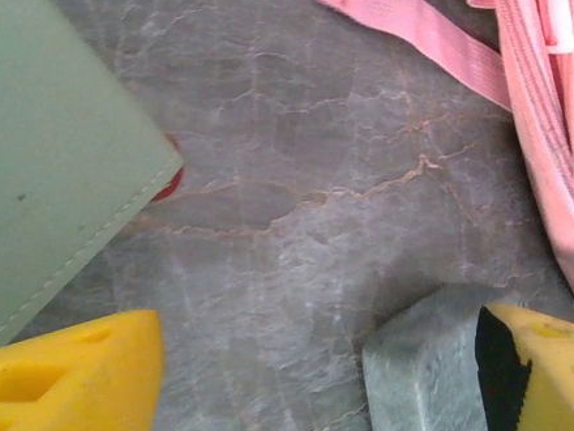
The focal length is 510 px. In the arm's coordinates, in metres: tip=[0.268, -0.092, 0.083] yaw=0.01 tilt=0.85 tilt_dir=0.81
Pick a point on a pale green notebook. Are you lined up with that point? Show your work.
Pale green notebook: pixel (4, 128)
Where the gripper would land if lowered vertically: (165, 285)
Offset right in the picture ≈ -0.047 m
Offset up in the picture ≈ 0.039 m
Picture right, in the arm's axes = (cos(yaw), sin(yaw)) = (cos(0.01), sin(0.01)) = (1.000, 0.010)
Picture up, in the arm's axes = (-sin(yaw), cos(yaw)) = (-0.010, 1.000)
Move = offset right · picture right + offset up · picture up = -0.047 · (1.000, 0.010) + 0.039 · (-0.010, 1.000) = (-0.047, 0.039) m
Goal = tip + move = (0.268, -0.092) + (-0.047, 0.039) = (0.221, -0.053) m
Distance to move = √((-0.047)² + 0.039²) = 0.061 m
Lined up (within 0.02 m)? 0.061 ≥ 0.02, so no
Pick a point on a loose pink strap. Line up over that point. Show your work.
Loose pink strap: pixel (408, 24)
Where the gripper would land if lowered vertically: (165, 285)
Offset right in the picture ≈ 0.099 m
Offset up in the picture ≈ 0.097 m
Picture right, in the arm's axes = (cos(yaw), sin(yaw)) = (cos(0.01), sin(0.01)) = (1.000, 0.010)
Picture up, in the arm's axes = (-sin(yaw), cos(yaw)) = (-0.010, 1.000)
Move = offset right · picture right + offset up · picture up = 0.099 · (1.000, 0.010) + 0.097 · (-0.010, 1.000) = (0.098, 0.098) m
Goal = tip + move = (0.268, -0.092) + (0.098, 0.098) = (0.366, 0.006) m
Distance to move = √(0.098² + 0.098²) = 0.139 m
Lined up already (within 0.02 m)? 0.139 ≥ 0.02, so no
